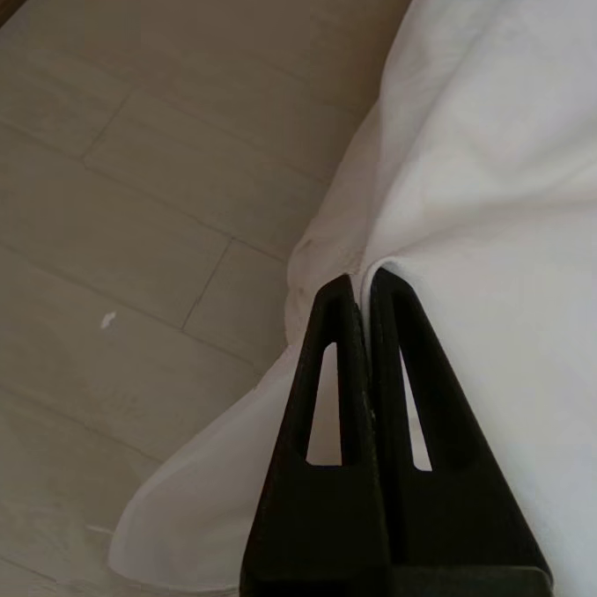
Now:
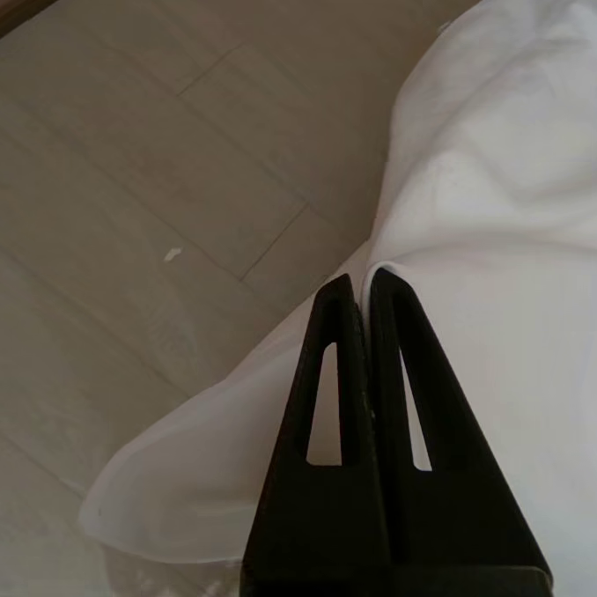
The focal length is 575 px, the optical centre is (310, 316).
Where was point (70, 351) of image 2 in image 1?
[24, 442]
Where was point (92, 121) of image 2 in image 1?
out of view
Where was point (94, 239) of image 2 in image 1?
[25, 324]
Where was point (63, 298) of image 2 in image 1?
[6, 390]
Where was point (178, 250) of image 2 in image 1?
[112, 314]
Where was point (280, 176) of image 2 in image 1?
[200, 216]
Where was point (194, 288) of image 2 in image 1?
[136, 348]
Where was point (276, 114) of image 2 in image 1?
[183, 155]
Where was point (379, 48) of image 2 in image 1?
[273, 66]
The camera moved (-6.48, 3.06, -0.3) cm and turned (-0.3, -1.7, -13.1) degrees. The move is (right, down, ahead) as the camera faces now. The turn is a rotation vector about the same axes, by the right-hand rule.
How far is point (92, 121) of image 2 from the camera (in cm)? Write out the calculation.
Same point in image 1: out of view, so can't triangulate
Estimated depth ≈ 93.4 cm
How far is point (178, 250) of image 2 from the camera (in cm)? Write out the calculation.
Same point in image 1: (112, 314)
Lens distortion: small
With the camera's turn undone = (112, 314) rotated by (0.3, 1.7, 13.1) degrees = (137, 269)
Parallax in x = 137 - 178 = -41 px
Pixels from centre = 137 - 310 = -173 px
Depth = (focal length · move right - pixels from centre · move ahead) / parallax = (575 · (-6.48) - (-173) · (-0.3)) / (-41) = (-3726 - 51.9) / (-41) = -3777.9 / (-41) = 92.1 cm
